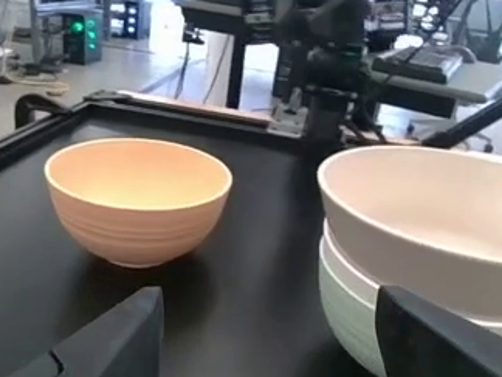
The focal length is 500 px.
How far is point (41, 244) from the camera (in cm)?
43.7
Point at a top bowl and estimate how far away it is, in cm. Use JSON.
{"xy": [459, 227], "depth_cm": 36.0}
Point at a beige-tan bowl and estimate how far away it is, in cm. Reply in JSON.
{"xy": [138, 188], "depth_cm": 47.1}
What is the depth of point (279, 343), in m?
0.357
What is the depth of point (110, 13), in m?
5.402
